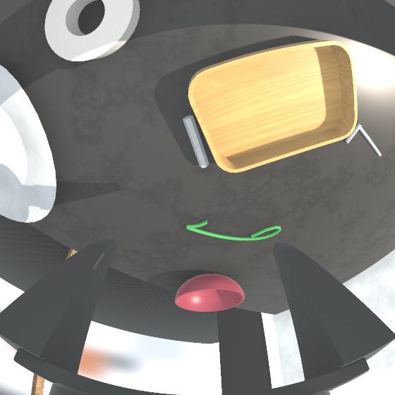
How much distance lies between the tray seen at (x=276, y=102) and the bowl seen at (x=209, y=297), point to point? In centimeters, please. 35.5 centimetres
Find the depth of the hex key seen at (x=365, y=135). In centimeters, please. 15.7 centimetres
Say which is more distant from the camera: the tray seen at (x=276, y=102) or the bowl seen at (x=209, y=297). The bowl
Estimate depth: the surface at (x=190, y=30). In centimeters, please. 11.1 centimetres
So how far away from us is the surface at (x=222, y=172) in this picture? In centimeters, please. 19.5 centimetres
